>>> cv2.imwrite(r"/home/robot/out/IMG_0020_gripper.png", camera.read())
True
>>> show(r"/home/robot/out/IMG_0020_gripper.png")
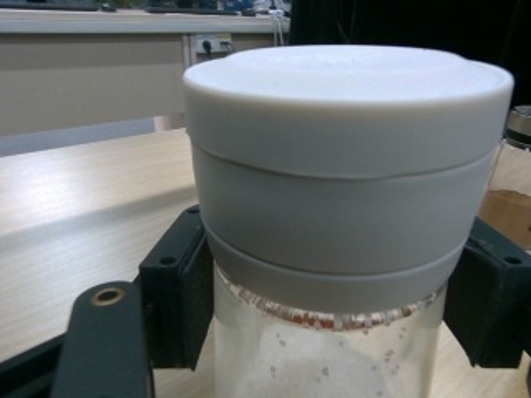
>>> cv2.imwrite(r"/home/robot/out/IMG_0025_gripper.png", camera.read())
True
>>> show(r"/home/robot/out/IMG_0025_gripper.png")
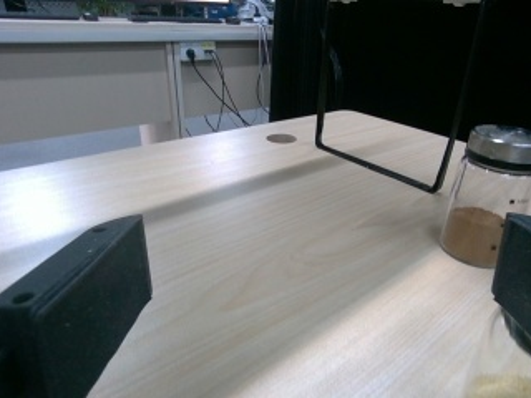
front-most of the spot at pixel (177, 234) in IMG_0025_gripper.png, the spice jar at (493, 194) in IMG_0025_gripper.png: The spice jar at (493, 194) in IMG_0025_gripper.png
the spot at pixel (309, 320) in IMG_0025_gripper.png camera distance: 241 mm
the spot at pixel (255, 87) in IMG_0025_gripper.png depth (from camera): 1923 mm
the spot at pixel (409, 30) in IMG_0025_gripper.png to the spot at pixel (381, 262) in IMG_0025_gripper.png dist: 1154 mm
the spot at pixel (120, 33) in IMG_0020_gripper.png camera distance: 1463 mm
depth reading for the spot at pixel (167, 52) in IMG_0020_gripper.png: 1583 mm
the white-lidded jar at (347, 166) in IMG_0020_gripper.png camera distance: 49 mm
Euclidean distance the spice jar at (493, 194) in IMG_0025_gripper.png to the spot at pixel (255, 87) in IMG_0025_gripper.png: 1776 mm
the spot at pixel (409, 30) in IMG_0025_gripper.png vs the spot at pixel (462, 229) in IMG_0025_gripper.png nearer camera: The spot at pixel (462, 229) in IMG_0025_gripper.png
